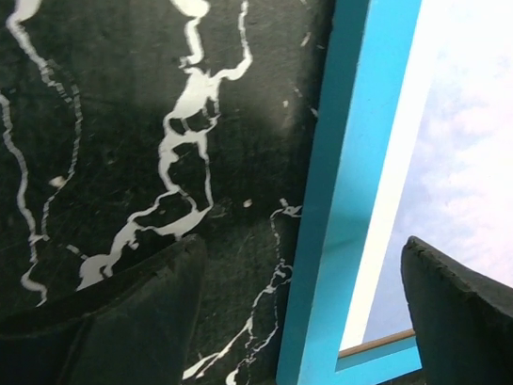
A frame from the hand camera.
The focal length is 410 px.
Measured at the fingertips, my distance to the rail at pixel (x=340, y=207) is 19 millimetres.
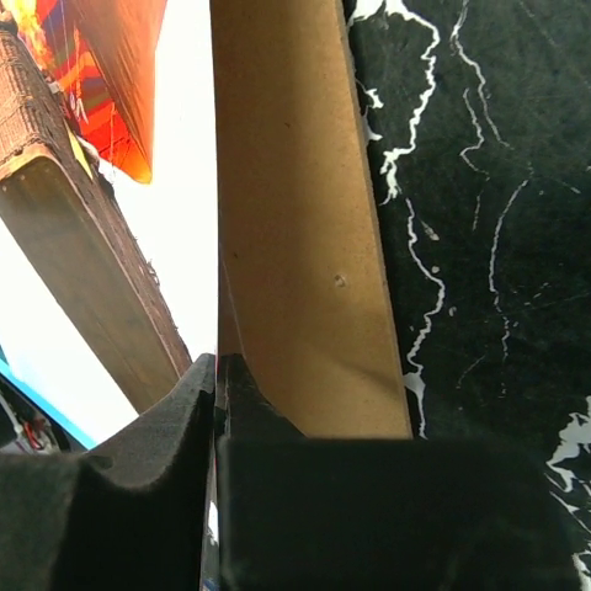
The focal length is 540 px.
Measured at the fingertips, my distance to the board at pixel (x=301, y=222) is 45 millimetres.
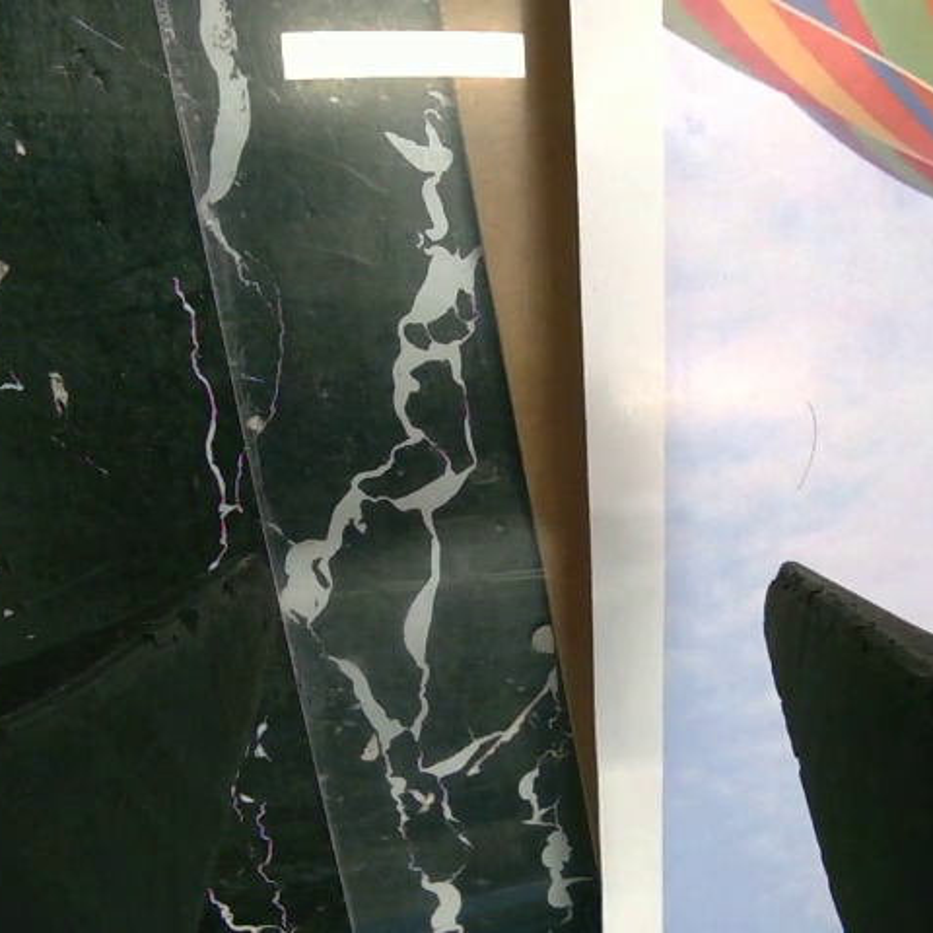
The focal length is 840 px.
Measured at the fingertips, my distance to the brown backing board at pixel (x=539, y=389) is 52 millimetres.
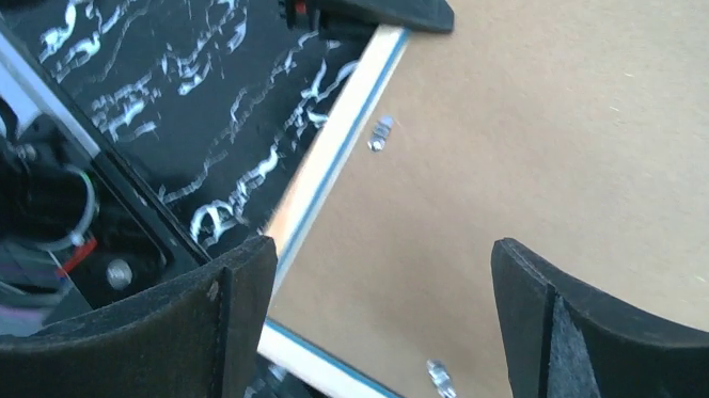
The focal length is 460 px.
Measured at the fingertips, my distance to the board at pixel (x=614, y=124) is 173 millimetres.
